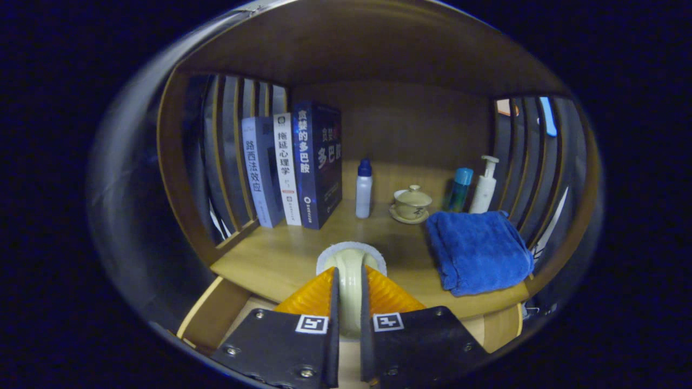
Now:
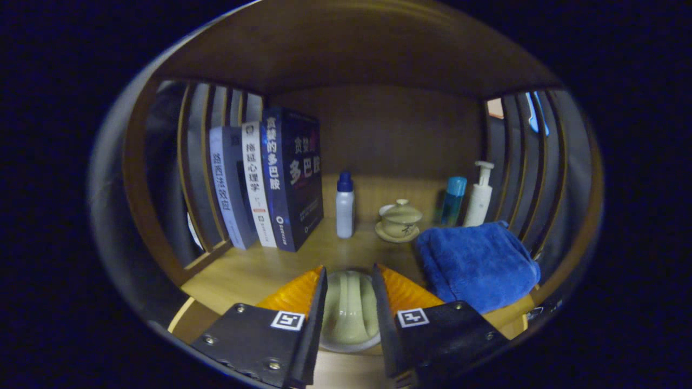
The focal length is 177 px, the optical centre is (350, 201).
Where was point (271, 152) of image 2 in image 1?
[302, 140]
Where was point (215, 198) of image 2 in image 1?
[247, 180]
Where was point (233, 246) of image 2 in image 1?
[260, 225]
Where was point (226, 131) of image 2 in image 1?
[258, 121]
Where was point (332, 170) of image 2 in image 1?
[351, 157]
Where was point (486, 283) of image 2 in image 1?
[483, 262]
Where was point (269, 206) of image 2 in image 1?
[298, 187]
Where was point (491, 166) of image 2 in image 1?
[496, 160]
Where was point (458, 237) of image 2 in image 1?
[462, 221]
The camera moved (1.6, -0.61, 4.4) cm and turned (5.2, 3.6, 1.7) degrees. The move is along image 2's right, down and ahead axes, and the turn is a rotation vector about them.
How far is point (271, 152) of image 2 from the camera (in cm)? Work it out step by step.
Same point in image 1: (302, 140)
Lens distortion: too large to triangulate
Estimated depth ≈ 23.5 cm
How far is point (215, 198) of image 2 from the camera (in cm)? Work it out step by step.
Same point in image 1: (247, 180)
Lens distortion: too large to triangulate
Estimated depth ≈ 24.8 cm
